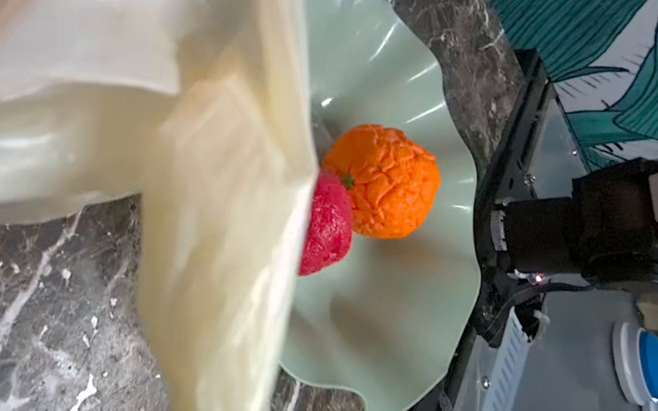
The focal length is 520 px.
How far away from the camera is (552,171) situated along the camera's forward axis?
71.4 cm

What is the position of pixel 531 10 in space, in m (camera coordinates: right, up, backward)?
(0.257, 0.243, -0.725)

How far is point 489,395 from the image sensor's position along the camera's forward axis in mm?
507

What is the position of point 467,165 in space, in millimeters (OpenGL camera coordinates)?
(90, 29, -387)

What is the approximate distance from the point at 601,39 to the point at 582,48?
0.024 m

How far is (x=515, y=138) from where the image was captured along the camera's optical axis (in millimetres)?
644

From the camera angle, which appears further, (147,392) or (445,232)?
(445,232)

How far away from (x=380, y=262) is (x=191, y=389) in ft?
0.996

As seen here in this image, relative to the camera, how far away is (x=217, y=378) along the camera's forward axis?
0.255 feet

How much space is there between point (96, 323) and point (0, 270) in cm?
5.0

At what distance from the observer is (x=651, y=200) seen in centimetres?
45.3

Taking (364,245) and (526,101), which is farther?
(526,101)

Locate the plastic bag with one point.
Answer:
(222,275)

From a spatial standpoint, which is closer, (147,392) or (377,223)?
(147,392)

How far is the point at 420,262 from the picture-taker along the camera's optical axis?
37.7cm

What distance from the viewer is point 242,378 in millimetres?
78

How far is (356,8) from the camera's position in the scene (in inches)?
12.83

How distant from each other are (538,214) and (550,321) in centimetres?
16.2
